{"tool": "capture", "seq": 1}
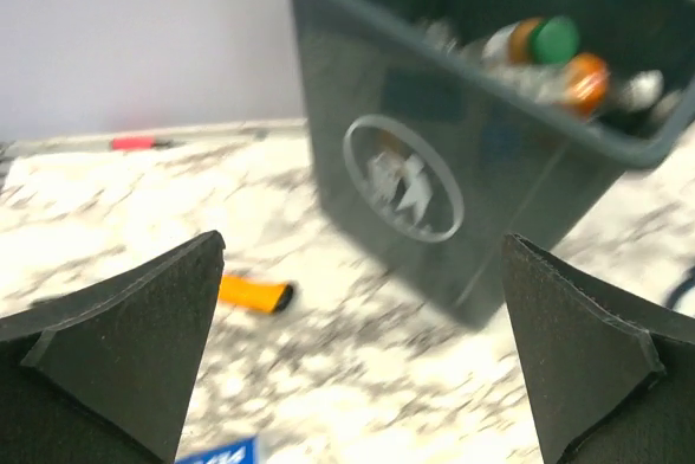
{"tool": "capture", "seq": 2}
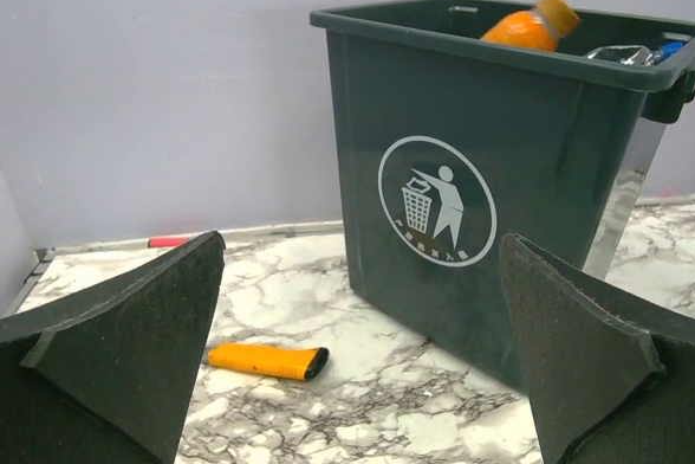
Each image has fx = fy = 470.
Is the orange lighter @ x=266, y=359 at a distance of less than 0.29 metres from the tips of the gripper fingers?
No.
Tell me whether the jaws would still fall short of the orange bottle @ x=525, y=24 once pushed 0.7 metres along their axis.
No.
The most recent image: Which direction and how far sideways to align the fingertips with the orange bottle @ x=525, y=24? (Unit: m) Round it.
0.13 metres to the right, more or less.
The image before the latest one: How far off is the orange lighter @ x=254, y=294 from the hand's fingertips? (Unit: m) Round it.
Something like 0.40 metres.
